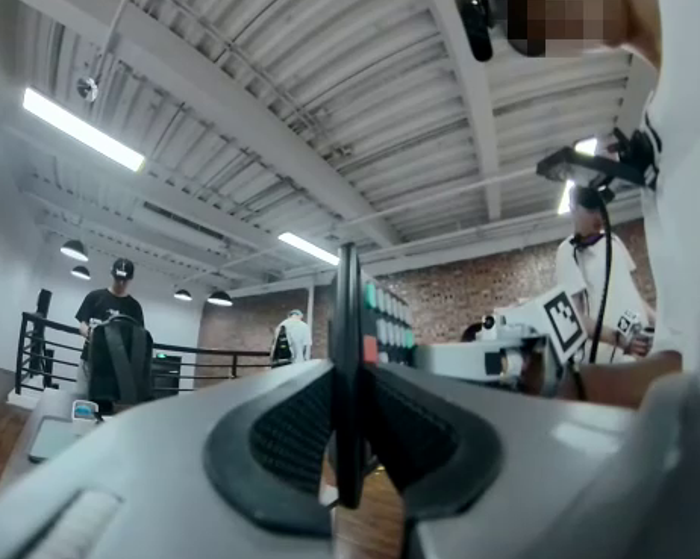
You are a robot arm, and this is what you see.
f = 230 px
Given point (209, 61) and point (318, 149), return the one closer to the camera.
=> Point (209, 61)
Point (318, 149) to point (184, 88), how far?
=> 1.34 metres
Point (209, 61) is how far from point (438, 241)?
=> 3.52 metres
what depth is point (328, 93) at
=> 1.46 metres
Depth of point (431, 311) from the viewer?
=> 3.47 metres
